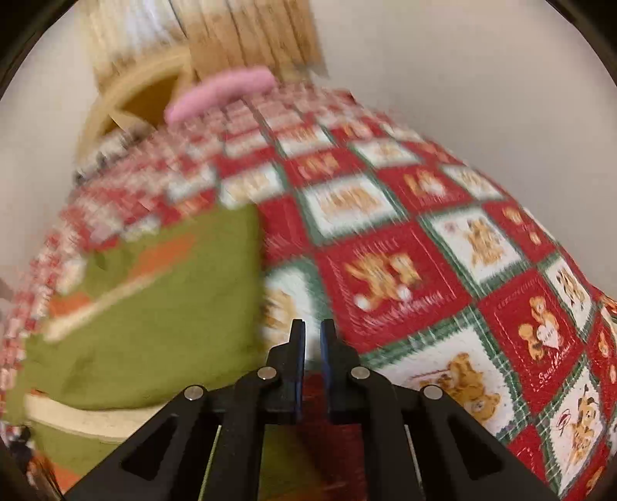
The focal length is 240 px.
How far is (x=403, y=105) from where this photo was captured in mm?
1222

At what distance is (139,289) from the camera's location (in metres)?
0.19

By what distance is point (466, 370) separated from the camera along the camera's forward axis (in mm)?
106

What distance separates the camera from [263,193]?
0.26 metres

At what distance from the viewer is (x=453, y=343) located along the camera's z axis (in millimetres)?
120

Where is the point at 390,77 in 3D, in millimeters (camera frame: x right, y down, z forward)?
(545, -1262, 1148)

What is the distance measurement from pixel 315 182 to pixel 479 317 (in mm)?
208

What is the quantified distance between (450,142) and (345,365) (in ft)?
4.73

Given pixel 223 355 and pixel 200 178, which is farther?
pixel 200 178

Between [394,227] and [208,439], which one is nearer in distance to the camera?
[208,439]

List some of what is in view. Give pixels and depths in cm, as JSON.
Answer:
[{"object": "sweater", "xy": [162, 308], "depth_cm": 16.0}]

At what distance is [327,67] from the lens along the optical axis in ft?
3.63

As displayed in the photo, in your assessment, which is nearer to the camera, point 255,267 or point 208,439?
point 208,439

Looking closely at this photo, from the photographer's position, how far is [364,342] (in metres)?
0.13

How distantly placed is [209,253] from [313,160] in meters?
0.18

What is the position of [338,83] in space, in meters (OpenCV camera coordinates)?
(0.186, -1.189, 1.204)

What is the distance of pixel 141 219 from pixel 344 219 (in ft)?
0.99

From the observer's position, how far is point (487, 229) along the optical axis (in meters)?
0.17
